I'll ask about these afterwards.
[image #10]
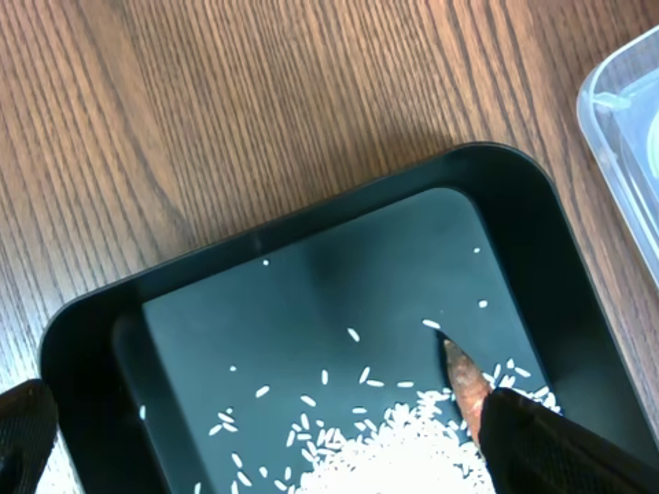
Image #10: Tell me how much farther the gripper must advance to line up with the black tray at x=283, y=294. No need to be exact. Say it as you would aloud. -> nine centimetres
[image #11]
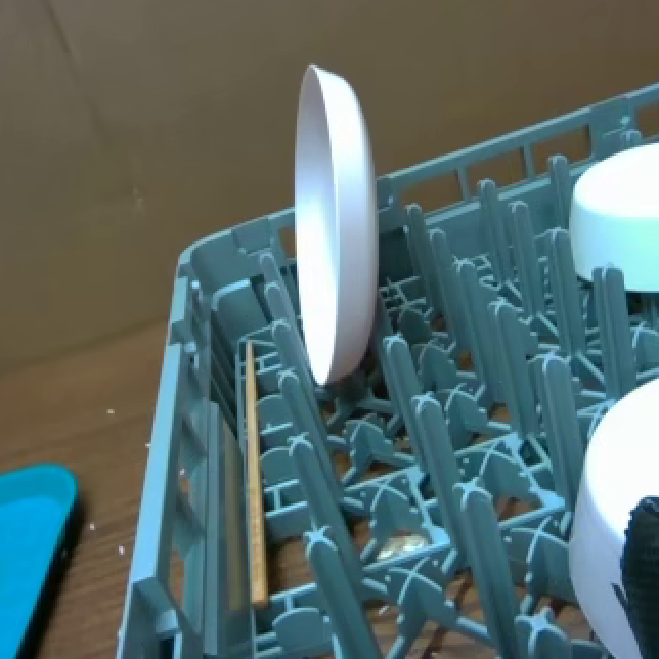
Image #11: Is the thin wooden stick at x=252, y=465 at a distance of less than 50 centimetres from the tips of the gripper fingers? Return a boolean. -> true
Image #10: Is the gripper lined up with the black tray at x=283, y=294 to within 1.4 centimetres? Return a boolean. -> false
